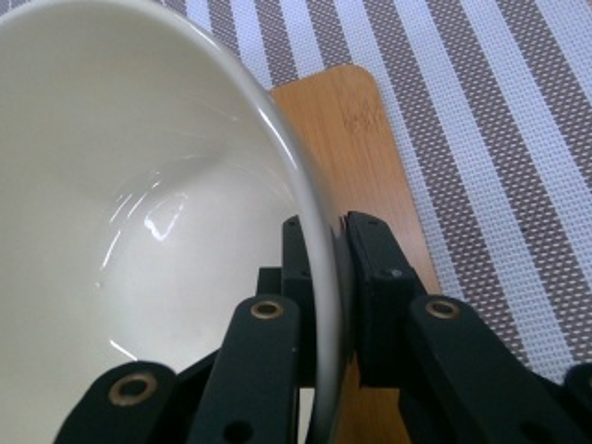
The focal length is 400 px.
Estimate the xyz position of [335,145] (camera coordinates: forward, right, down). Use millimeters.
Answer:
(150, 15, -29)

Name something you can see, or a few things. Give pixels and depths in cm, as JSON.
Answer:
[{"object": "bowl", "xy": [93, 230], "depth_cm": 16.6}, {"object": "wooden coaster", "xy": [352, 139], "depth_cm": 14.8}]

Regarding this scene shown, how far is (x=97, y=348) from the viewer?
16.0 centimetres

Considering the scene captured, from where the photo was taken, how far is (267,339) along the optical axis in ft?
0.212

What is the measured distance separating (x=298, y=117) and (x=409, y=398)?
114 millimetres

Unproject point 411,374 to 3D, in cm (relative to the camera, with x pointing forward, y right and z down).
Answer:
(7.2, 2.1, 2.7)

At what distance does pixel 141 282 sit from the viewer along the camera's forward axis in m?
0.160

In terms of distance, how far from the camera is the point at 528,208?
128mm

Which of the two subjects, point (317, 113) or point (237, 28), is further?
point (237, 28)

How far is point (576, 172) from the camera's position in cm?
12.7

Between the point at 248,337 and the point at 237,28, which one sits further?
the point at 237,28

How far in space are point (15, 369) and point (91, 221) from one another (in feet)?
0.201

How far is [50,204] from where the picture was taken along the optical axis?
16.1 centimetres

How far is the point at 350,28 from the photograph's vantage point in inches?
6.58

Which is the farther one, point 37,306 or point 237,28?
point 237,28

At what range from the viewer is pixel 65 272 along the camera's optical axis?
16.5 cm

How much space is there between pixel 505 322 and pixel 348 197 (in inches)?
2.51

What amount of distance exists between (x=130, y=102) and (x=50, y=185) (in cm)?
5.4
